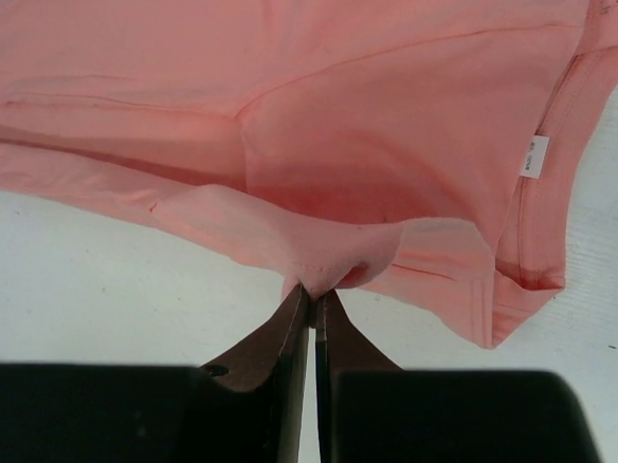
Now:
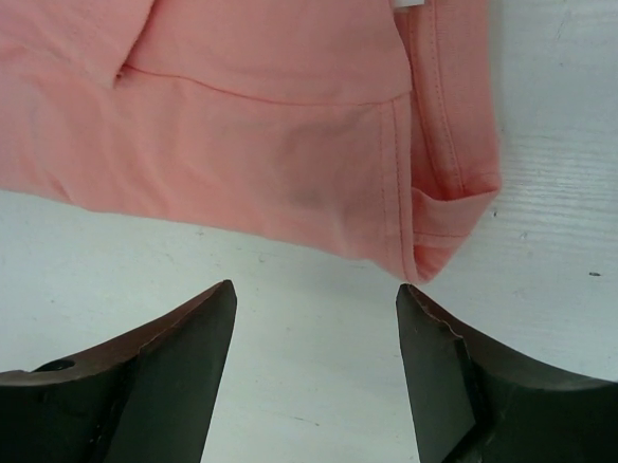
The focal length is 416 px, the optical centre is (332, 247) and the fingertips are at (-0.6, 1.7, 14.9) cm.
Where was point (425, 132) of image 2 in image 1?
[519, 243]
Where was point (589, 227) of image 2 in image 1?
[614, 316]
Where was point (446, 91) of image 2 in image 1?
[538, 225]
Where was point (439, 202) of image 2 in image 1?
[524, 289]
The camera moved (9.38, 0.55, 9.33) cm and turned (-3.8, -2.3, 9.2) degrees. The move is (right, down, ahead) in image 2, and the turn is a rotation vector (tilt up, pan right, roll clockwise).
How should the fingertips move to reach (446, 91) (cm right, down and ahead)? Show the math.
Same point in image 1: (538, 225)
Lens distortion: small
Corrected for the turn = (538, 225) rotated by (3.8, 2.3, -9.2) degrees = (552, 161)
Shift in x = 552 - 446 = 106 px
Pixels from centre = 552 - 332 = 220 px
Depth = (focal length · move right - pixels from centre · move ahead) / shift = (416 · 9.38 - 220 · 9.33) / 106 = (3902.08 - 2052.6) / 106 = 1849.48 / 106 = 17.4 cm
Right of the camera = (x - centre x) · depth / focal length = (446 - 332) · 17.4 / 416 = 4.8 cm
Down from the camera = (y - centre y) · depth / focal length = (91 - 247) · 17.4 / 416 = -6.5 cm
From the fingertips = (right, down, depth) - fingertips = (4.8, -6.5, 17.4) - (-0.6, 1.7, 14.9) = (5.4, -8.2, 2.5) cm
If I closed now, would that point be between the fingertips? no
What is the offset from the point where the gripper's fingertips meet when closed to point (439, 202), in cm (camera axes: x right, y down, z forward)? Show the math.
Same point in image 1: (524, 289)
Lens distortion: small
Corrected for the turn = (524, 289) rotated by (3.8, 2.3, -9.2) degrees = (546, 229)
Shift in x = 546 - 439 = 107 px
Pixels from centre = 546 - 332 = 214 px
Depth = (focal length · move right - pixels from centre · move ahead) / shift = (416 · 9.38 - 214 · 9.33) / 107 = (3902.08 - 1996.62) / 107 = 1905.46 / 107 = 17.8 cm
Right of the camera = (x - centre x) · depth / focal length = (439 - 332) · 17.8 / 416 = 4.6 cm
Down from the camera = (y - centre y) · depth / focal length = (202 - 247) · 17.8 / 416 = -1.9 cm
From the fingertips = (right, down, depth) - fingertips = (4.6, -1.9, 17.8) - (-0.6, 1.7, 14.9) = (5.2, -3.6, 2.9) cm
If I closed now, would that point be between the fingertips? no
